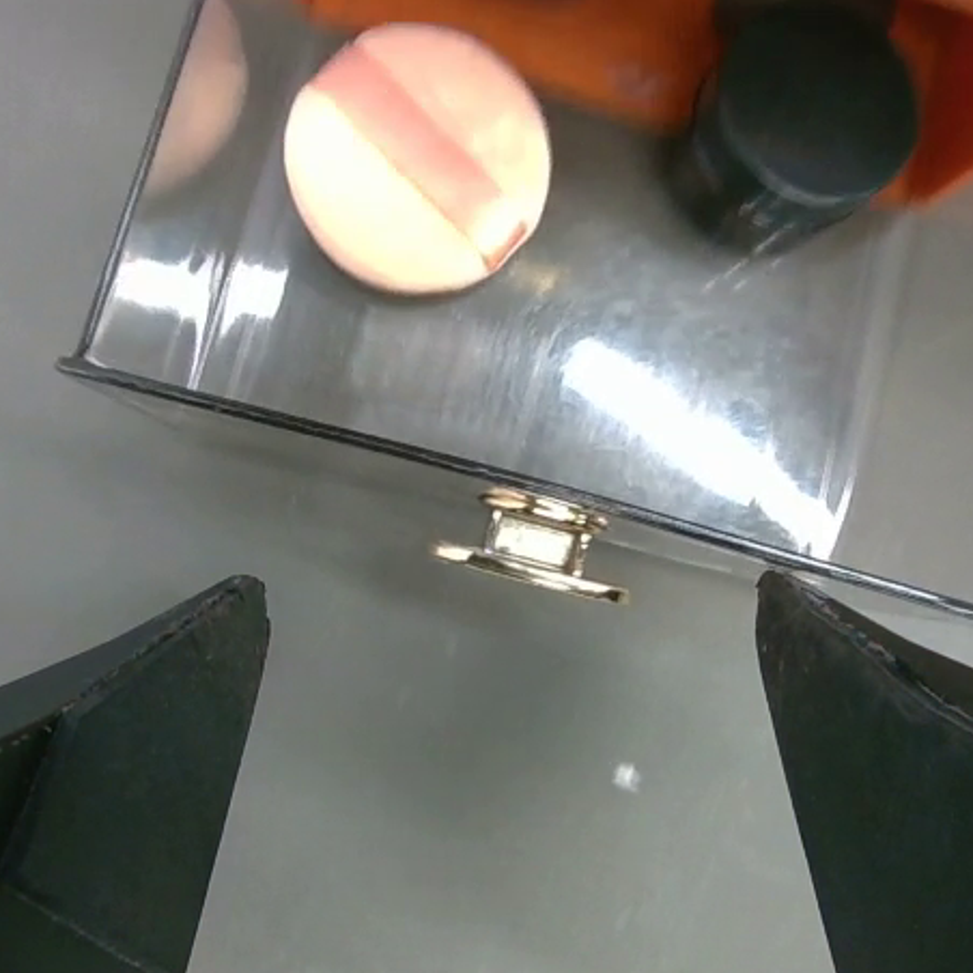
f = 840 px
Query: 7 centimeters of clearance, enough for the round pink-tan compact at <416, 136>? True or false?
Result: true
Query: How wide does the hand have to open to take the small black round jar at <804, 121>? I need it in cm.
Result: Edge to edge, the small black round jar at <804, 121> spans 4.3 centimeters.
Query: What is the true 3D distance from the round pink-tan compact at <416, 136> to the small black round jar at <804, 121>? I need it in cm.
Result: The distance from the round pink-tan compact at <416, 136> to the small black round jar at <804, 121> is 8.2 centimeters.
